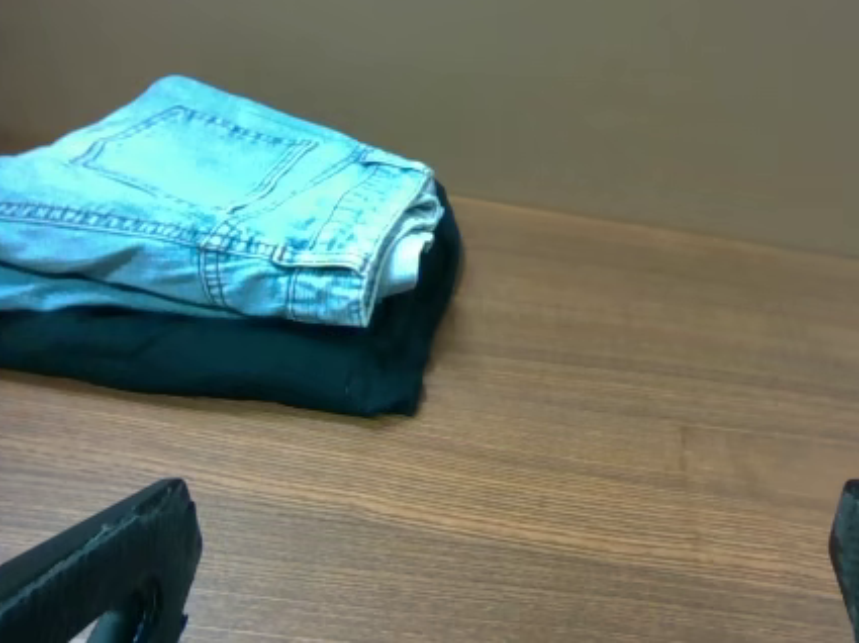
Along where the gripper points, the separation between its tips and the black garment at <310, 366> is 212 millimeters.
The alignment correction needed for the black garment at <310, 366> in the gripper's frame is 107 millimeters to the left and 116 millimeters down.
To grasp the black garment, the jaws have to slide left.
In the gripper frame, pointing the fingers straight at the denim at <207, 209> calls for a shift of 173 millimeters to the left and 52 millimeters down.
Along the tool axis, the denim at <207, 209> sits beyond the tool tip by 272 millimeters.
